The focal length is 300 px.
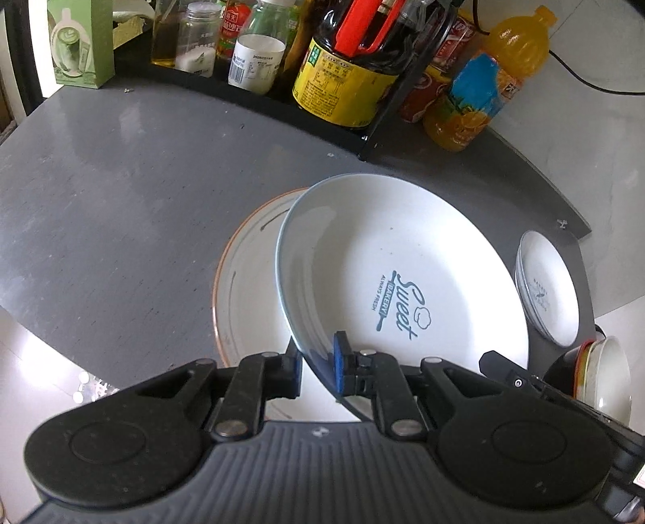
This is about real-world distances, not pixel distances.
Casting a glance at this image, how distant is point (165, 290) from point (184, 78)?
259 mm

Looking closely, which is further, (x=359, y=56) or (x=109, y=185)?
(x=359, y=56)

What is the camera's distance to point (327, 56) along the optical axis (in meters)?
0.240

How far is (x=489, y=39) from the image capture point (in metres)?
0.267

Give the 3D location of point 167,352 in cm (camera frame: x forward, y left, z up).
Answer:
(18.2, 10.5, -5.8)

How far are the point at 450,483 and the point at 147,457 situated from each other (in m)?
0.058

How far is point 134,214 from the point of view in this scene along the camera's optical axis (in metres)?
0.213

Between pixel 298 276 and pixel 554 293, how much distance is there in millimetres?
435

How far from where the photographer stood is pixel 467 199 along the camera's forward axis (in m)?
0.381

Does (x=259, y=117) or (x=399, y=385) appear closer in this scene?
(x=399, y=385)

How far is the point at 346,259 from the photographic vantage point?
0.672 ft

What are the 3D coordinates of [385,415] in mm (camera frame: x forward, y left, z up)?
(64, -16, -35)

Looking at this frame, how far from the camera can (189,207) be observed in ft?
0.764

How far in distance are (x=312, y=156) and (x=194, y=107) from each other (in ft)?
0.494

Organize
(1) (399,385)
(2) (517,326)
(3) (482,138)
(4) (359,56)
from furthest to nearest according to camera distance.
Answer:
(3) (482,138), (4) (359,56), (2) (517,326), (1) (399,385)

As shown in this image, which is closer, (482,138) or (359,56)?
(359,56)

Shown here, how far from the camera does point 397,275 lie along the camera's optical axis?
216 millimetres

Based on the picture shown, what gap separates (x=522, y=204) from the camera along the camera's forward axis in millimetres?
458

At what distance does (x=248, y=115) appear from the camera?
0.303m

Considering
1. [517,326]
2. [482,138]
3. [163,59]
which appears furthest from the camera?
[482,138]

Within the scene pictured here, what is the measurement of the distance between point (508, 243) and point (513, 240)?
0.020m

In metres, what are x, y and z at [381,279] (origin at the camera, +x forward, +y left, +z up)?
(0.210, -0.044, -0.008)

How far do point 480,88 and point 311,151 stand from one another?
0.258 m
